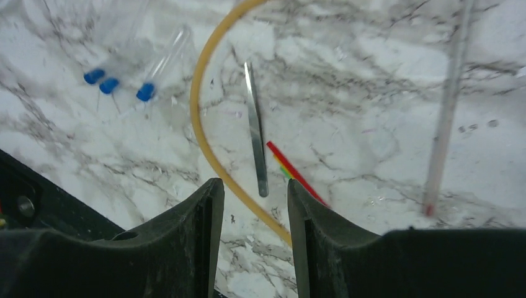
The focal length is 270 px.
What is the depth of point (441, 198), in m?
0.21
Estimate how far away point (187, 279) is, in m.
0.08
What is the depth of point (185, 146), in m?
0.27
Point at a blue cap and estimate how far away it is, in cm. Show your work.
Pixel: (93, 74)
Edge pixels: (85, 80), (105, 71)
Apparent size = √((105 − 85)² + (80 − 71)²) = 22 px
Physical size ≈ 2.2 cm
Depth = focal length × physical size ÷ apparent size = 270 × 2.2 ÷ 22 = 27.0 cm
